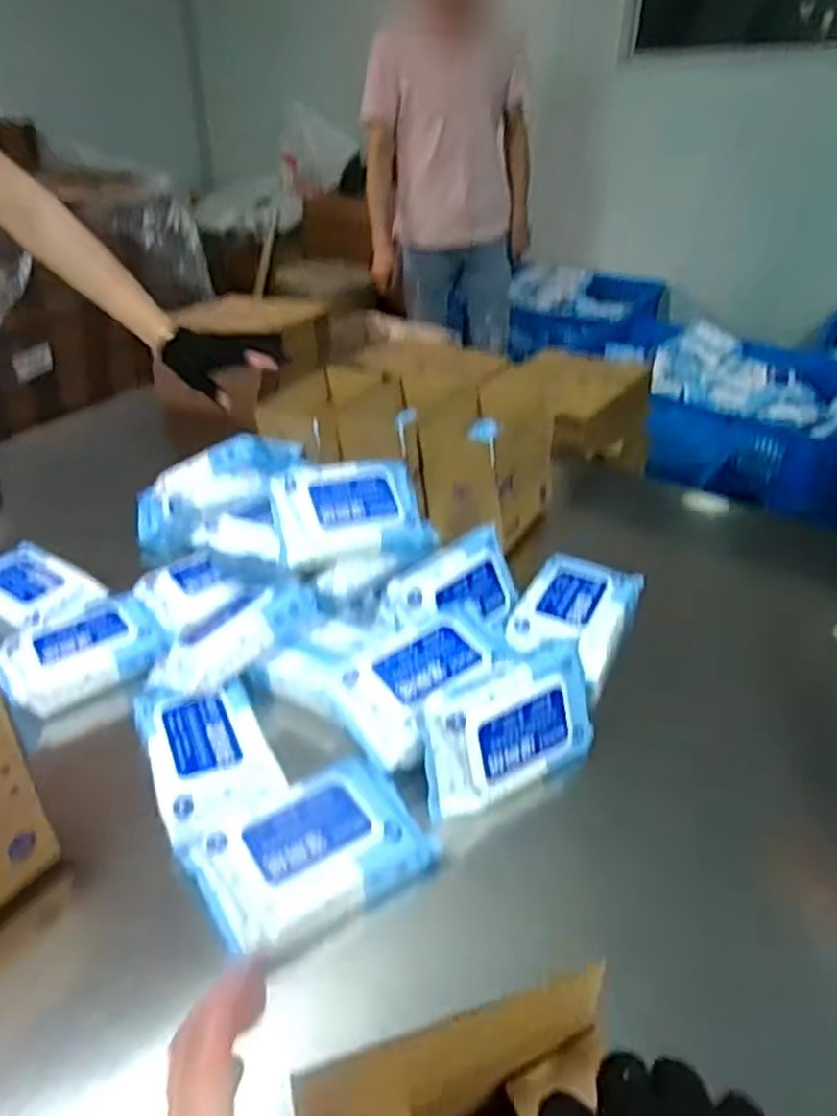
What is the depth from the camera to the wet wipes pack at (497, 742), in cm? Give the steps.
Opposite edges: (424, 767), (587, 691)
Actual span across the line of sight ≈ 16.0 cm
Span in pixels = √((587 - 424)² + (767 - 691)²) = 180 px
Focal length ≈ 760 px
Distance = focal length · actual span / span in pixels = 760 · 16.0 / 180 = 67.6 cm
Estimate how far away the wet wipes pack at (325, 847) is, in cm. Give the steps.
Opposite edges: (209, 918), (408, 809)
Actual span across the line of sight ≈ 18.0 cm
Span in pixels = √((408 - 209)² + (918 - 809)²) = 227 px
Distance = focal length · actual span / span in pixels = 760 · 18.0 / 227 = 60.3 cm
